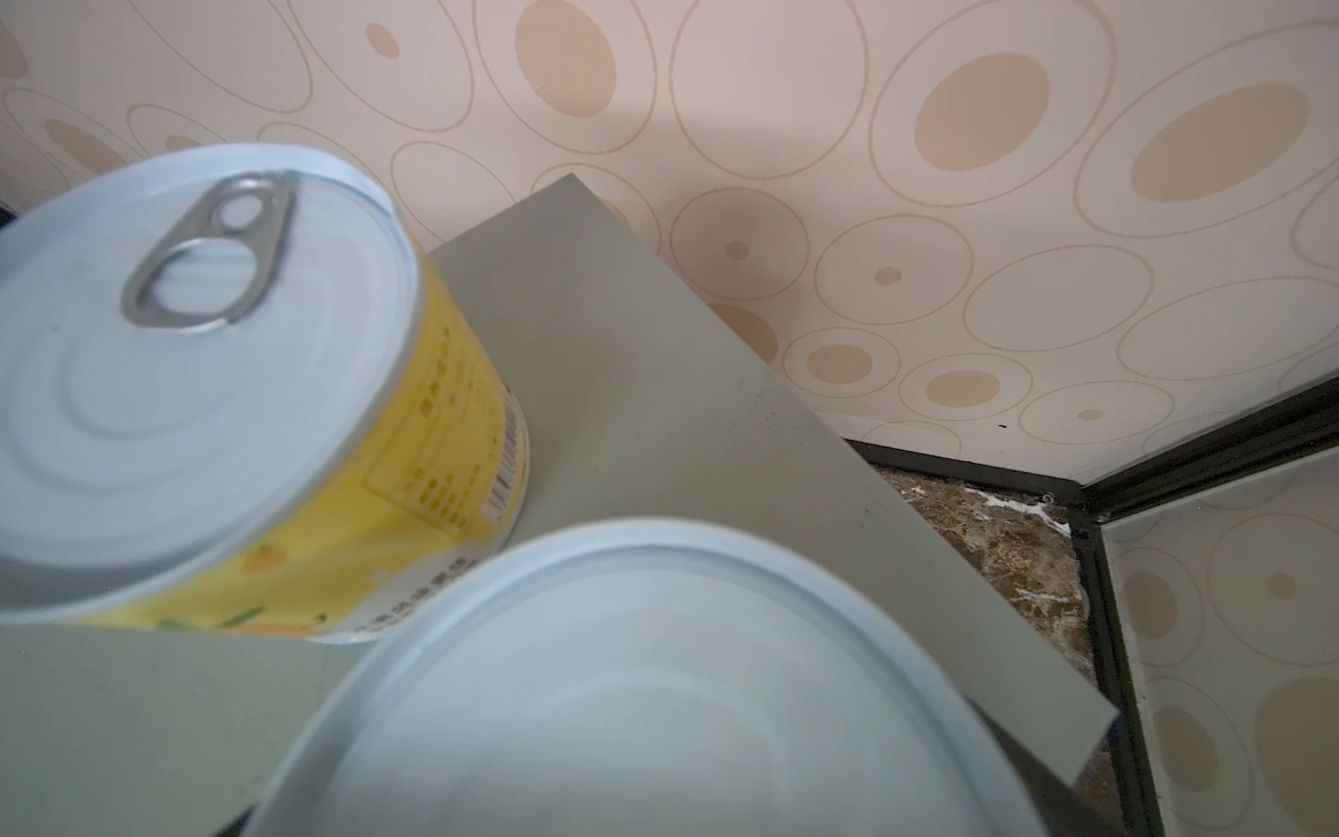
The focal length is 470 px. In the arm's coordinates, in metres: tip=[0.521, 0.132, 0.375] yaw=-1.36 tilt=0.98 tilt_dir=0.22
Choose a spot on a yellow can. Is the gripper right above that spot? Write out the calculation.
Yellow can: pixel (217, 377)
Where the gripper would land: (664, 682)
Offset right in the image ~ -0.063 m
Offset up in the image ~ 0.035 m
Image right, in the arm's axes = (cos(yaw), sin(yaw)) = (cos(-1.36), sin(-1.36)) = (0.209, -0.978)
Image up, in the arm's axes = (-sin(yaw), cos(yaw)) = (0.978, 0.209)
Move = offset right * image right + offset up * image up = -0.063 * (0.209, -0.978) + 0.035 * (0.978, 0.209) = (0.021, 0.069) m
Goal = tip + move = (0.521, 0.132) + (0.021, 0.069) = (0.542, 0.201) m
Distance to move = sqrt(0.021**2 + 0.069**2) = 0.072 m
Lined up (within 0.02 m)? 0.072 >= 0.02, so no
